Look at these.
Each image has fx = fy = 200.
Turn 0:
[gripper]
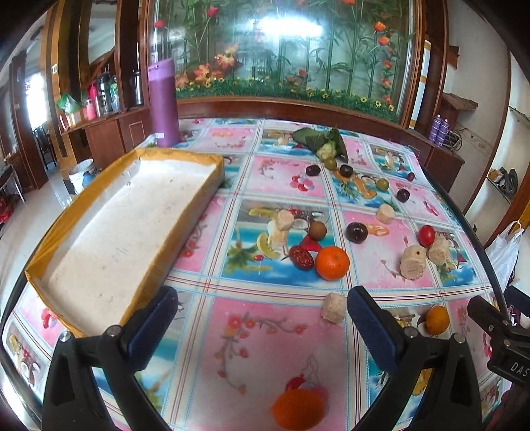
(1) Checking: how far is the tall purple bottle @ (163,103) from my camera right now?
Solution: 14.1 inches
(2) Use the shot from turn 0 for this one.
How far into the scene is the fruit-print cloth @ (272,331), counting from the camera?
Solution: 6.3 inches
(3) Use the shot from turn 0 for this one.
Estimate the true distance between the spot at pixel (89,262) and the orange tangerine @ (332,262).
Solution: 11.2 inches
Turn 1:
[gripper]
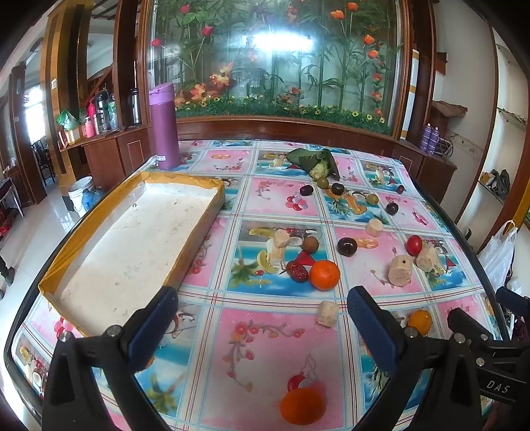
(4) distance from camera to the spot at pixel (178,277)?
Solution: 8.2 inches
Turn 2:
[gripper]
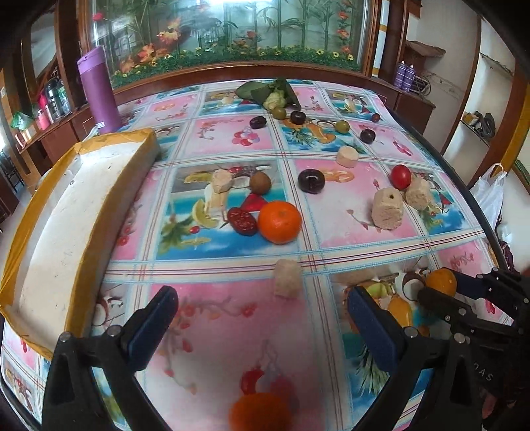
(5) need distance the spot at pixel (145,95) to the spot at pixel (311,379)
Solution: 57.1 inches
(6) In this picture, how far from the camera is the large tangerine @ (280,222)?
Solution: 6.1 inches
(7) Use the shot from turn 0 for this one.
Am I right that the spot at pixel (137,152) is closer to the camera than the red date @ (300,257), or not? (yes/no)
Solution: no
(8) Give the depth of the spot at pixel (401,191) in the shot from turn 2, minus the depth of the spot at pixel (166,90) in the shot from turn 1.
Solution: -5.0 inches
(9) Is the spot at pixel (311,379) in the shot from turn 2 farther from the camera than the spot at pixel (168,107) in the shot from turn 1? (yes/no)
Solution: no
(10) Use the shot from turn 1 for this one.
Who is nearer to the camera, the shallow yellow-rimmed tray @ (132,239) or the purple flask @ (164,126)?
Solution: the shallow yellow-rimmed tray
